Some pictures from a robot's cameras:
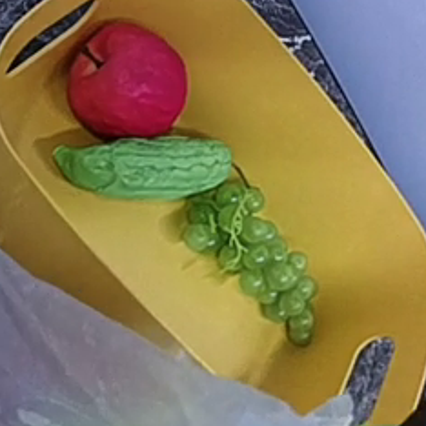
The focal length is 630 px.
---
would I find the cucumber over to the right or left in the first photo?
left
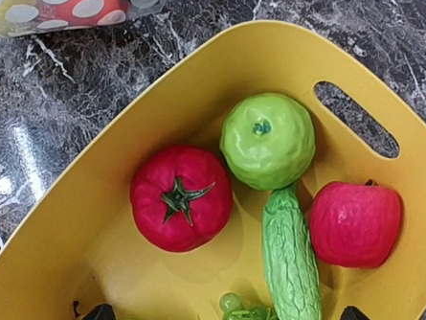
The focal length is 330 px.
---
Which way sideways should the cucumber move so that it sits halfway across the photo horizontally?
left
